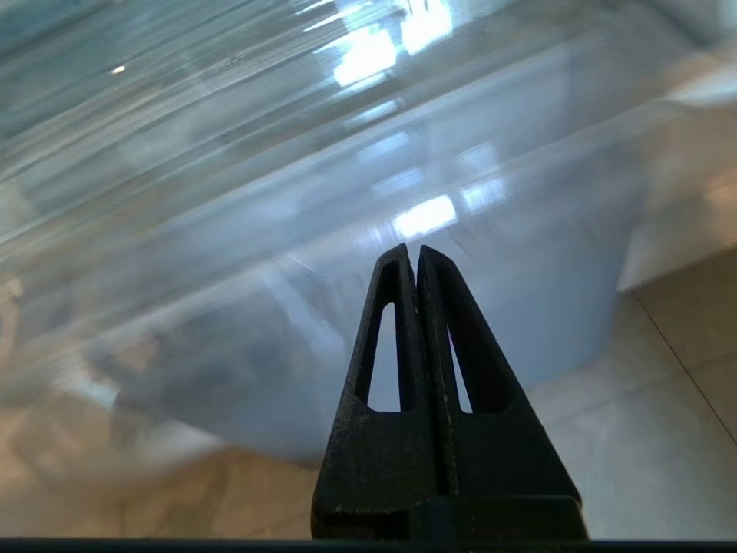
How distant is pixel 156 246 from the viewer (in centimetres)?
38.8

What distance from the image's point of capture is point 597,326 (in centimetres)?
84.4

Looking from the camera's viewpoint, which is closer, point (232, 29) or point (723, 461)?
point (232, 29)

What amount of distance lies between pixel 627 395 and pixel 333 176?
2.649 feet

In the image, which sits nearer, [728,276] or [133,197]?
[133,197]

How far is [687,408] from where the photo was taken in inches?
35.07

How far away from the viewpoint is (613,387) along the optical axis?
943 millimetres

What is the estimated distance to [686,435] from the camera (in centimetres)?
87.3

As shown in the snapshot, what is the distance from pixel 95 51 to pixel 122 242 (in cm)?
13.5

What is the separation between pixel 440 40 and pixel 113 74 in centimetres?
23.6

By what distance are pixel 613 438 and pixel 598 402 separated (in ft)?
0.228

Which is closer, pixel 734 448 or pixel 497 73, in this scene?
pixel 497 73

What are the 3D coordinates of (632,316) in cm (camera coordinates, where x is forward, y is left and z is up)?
(99.0, -52.5, -8.0)

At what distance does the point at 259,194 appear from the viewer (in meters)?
0.376

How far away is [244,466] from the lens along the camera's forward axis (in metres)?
1.061

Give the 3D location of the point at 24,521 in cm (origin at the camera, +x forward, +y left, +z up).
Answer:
(95.3, 65.9, -46.9)

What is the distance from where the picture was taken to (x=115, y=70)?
1.172 ft

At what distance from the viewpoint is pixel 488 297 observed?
2.001 feet

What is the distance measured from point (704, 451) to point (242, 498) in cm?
87.5

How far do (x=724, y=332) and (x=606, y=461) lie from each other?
33.5cm

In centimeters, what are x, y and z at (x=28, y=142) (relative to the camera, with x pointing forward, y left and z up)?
(37.1, 25.4, 10.0)
